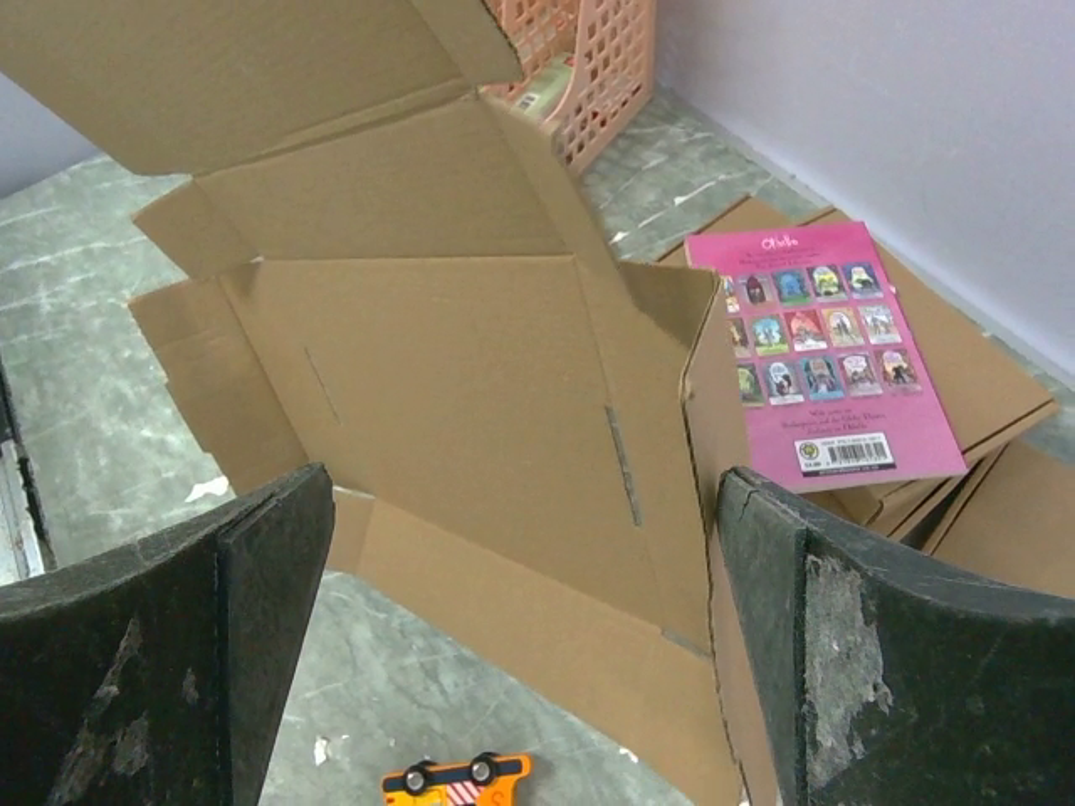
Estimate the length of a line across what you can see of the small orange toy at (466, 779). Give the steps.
Real span ≈ 7.9 cm
Opposite edges: (383, 779), (518, 779)
Apparent span = 518 - 383 = 135 px
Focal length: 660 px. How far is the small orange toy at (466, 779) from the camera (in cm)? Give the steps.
Depth = focal length * real span / apparent span = 660 * 7.9 / 135 = 38.6 cm
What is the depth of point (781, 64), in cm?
60.0
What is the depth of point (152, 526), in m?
0.511
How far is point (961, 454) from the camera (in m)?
0.381
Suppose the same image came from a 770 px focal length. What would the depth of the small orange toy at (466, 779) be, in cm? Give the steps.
Depth = focal length * real span / apparent span = 770 * 7.9 / 135 = 45.1 cm
